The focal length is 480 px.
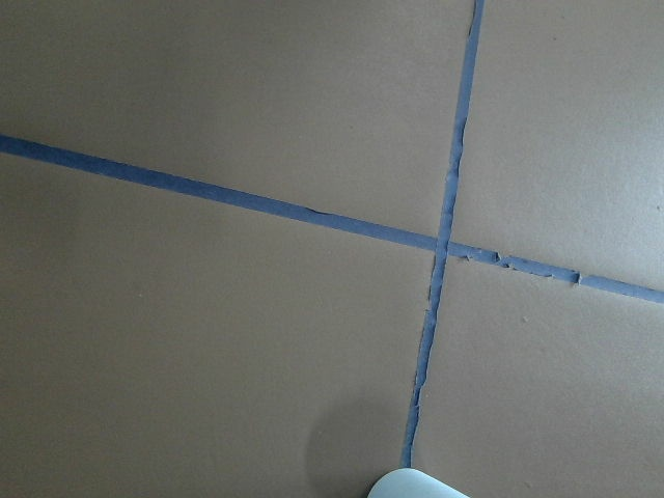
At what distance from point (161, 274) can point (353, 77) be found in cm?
18.7

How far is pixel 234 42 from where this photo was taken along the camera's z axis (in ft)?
1.041

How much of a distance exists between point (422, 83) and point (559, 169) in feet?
0.444

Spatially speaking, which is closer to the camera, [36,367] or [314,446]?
[36,367]

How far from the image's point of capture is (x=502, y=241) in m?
0.373

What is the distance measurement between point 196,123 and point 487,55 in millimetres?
227

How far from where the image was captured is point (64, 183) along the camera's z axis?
0.938 ft

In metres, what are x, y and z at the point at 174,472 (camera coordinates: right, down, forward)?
(-0.098, 0.137, 0.300)

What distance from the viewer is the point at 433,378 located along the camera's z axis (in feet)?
1.159

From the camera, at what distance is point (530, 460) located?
1.233 ft

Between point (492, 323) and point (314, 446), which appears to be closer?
point (314, 446)

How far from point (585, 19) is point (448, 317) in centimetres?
27.9

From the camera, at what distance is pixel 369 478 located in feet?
1.106

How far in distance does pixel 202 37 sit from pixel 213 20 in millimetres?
14

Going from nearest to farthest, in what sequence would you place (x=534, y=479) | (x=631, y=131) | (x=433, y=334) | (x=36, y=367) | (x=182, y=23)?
1. (x=36, y=367)
2. (x=182, y=23)
3. (x=433, y=334)
4. (x=534, y=479)
5. (x=631, y=131)

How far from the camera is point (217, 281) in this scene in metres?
0.310

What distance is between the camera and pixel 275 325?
0.321 metres

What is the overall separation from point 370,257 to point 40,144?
21.7 centimetres

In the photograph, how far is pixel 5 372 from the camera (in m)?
0.275

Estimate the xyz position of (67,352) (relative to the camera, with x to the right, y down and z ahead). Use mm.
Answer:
(-156, 59, 284)

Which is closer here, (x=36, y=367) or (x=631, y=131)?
(x=36, y=367)

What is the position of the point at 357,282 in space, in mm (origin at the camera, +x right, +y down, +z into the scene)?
(17, 22, 338)

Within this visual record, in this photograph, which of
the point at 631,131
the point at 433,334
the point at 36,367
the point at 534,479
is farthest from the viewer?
the point at 631,131
